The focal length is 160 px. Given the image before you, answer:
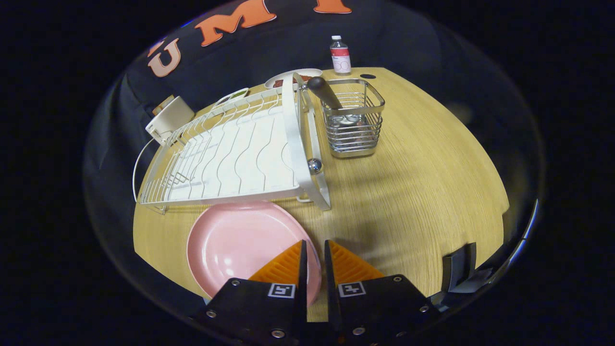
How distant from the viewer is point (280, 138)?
0.874ft

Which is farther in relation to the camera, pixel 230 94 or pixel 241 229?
pixel 230 94

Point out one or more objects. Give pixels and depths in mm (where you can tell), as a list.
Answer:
- wooden table (423, 182): 181 mm
- dark handle (324, 91)
- white wire dish rack (230, 149)
- pink plate (240, 245): 179 mm
- metal wire basket (355, 142)
- small bottle (340, 55)

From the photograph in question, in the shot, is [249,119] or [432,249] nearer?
[432,249]

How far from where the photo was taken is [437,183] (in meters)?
0.175

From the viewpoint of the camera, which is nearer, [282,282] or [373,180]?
[282,282]

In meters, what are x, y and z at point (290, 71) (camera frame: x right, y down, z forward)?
(-0.076, -0.443, 0.435)

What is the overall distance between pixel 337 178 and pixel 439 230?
0.548 feet

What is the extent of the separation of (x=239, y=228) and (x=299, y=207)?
91 millimetres

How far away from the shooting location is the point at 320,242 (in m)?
0.171

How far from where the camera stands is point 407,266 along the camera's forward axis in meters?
0.131

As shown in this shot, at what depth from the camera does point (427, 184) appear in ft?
0.585

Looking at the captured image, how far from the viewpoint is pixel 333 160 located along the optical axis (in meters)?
0.229

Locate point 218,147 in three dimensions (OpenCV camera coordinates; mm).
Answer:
(-205, -80, 296)

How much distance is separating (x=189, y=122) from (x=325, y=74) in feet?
1.849

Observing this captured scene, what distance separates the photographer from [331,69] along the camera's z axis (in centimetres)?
44.6

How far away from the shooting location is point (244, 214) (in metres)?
0.199

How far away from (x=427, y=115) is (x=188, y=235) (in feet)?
1.864
